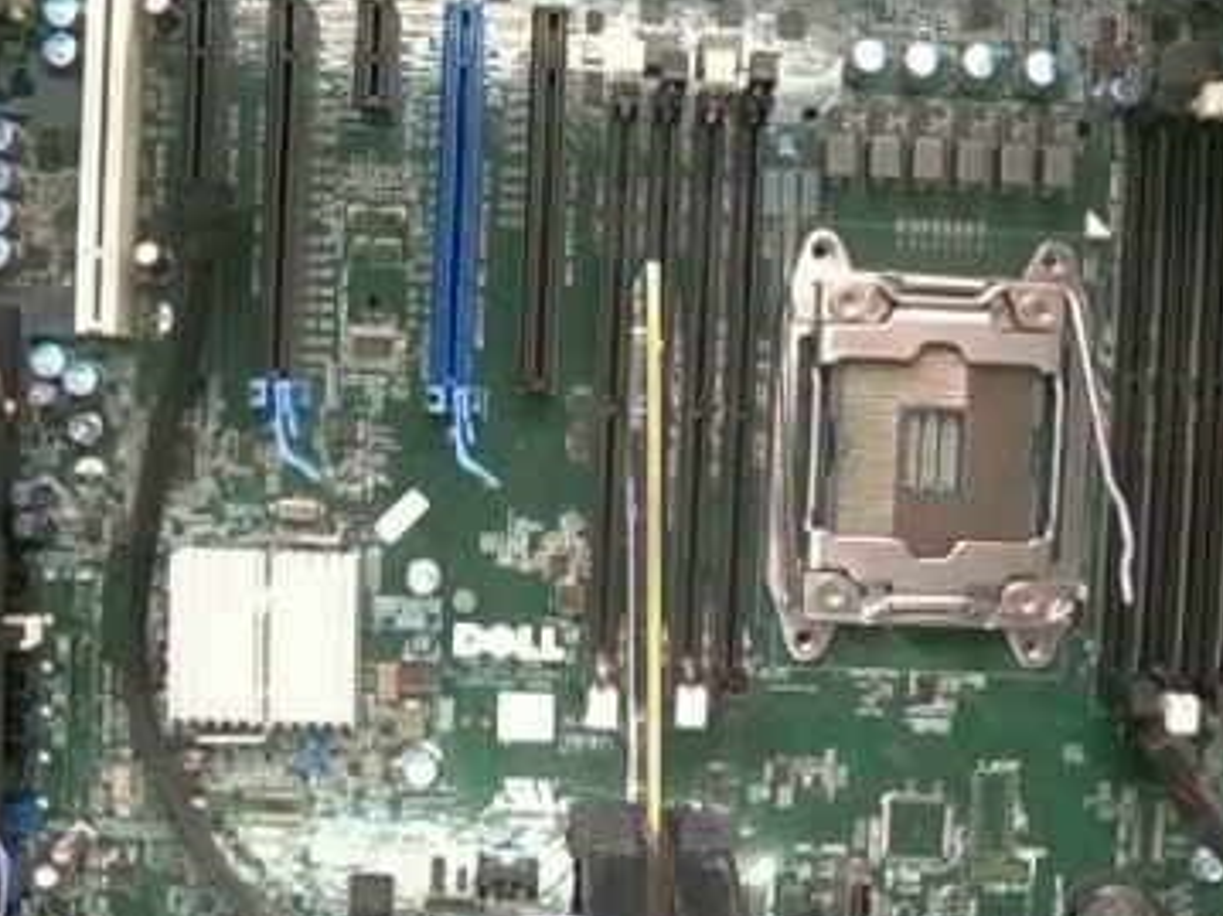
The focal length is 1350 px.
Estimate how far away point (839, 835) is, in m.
0.33
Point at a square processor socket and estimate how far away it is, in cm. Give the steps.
Location: (931, 413)
Opposite edges: (924, 628), (935, 278)
Span in the image = sqrt((935 - 924)^2 + (628 - 278)^2) = 350 px
Actual span: about 8.4 cm
Depth = focal length * actual span / span in the image = 1350 * 8.4 / 350 = 32.4 cm
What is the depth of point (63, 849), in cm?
31.5
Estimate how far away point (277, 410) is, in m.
0.31
